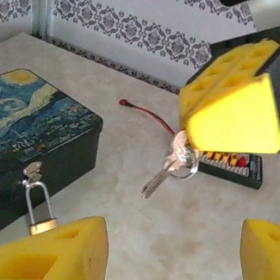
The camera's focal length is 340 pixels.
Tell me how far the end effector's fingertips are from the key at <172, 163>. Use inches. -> 1.8 inches
